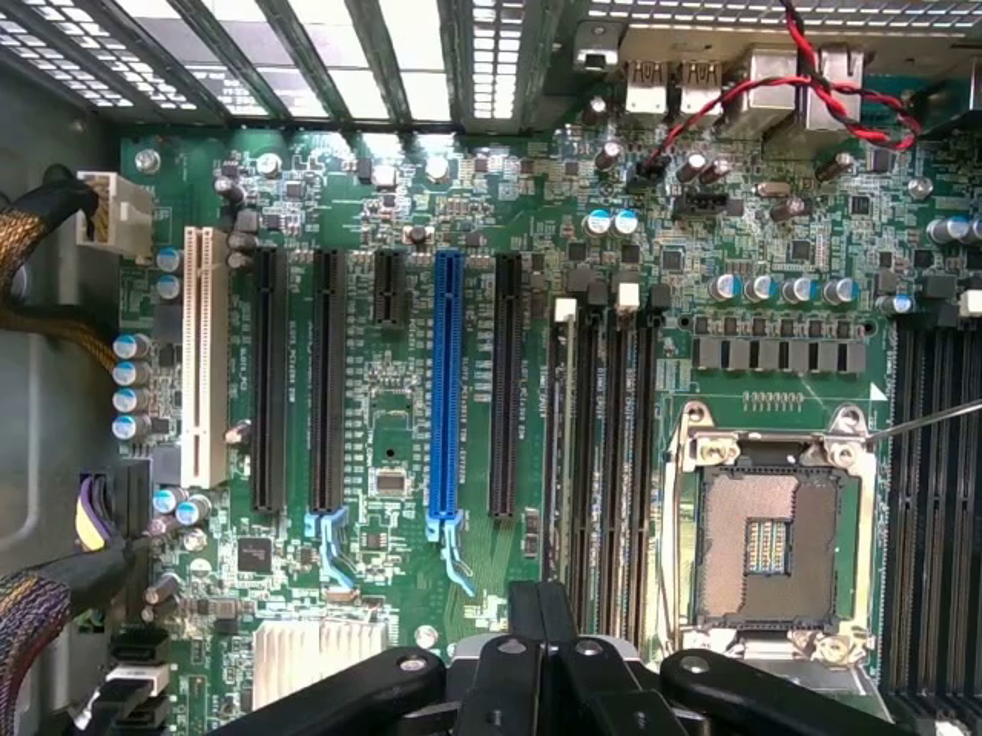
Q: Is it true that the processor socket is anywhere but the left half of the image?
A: yes
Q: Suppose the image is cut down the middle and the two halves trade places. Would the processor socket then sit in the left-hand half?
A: yes
